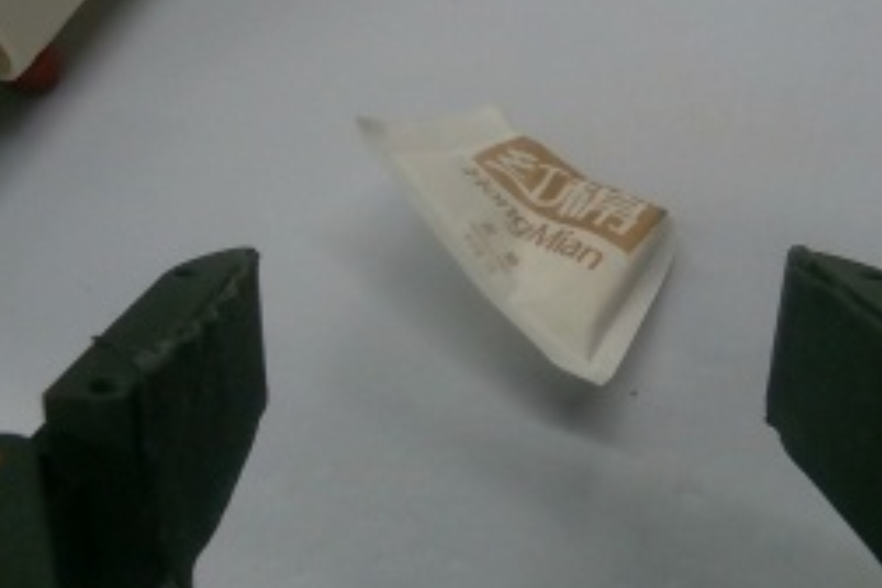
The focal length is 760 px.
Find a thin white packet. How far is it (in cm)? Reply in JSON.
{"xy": [558, 243], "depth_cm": 15.0}
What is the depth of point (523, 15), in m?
0.210
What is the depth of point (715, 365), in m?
0.145
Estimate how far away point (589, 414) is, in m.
0.142
